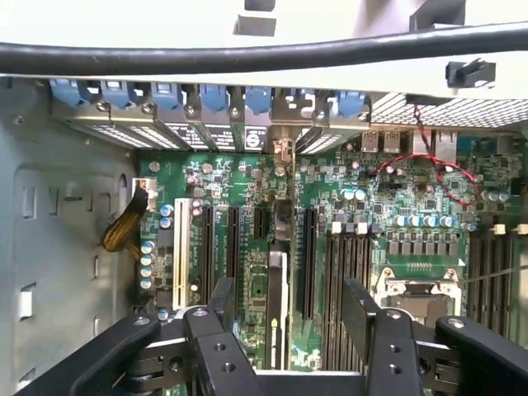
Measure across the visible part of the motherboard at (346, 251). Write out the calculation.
Actual size ≈ 31.1 cm
Endpoints: (140, 259), (515, 245)
Apparent size = √((515 − 140)² + (259 − 245)²) = 375 px
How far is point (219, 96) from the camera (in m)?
0.140
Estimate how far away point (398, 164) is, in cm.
26.7
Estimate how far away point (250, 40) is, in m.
0.110
